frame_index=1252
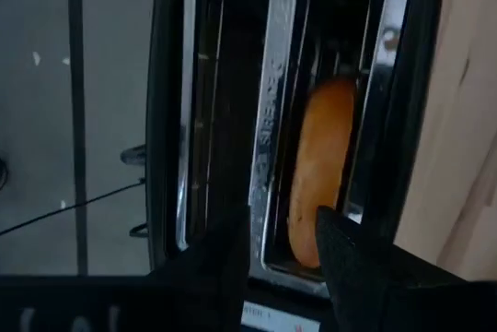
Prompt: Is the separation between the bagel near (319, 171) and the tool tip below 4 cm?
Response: yes

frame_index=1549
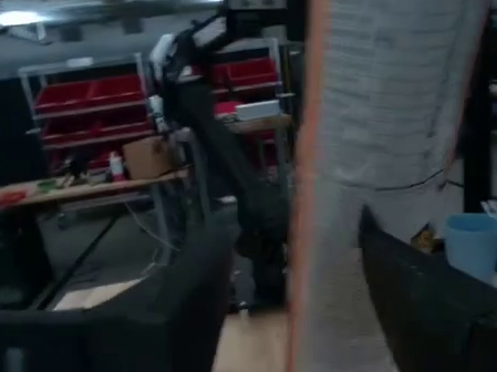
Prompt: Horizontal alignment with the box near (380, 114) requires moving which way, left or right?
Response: Easy: right.

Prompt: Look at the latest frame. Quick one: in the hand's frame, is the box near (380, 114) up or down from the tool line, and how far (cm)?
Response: You need 4.0 cm up.

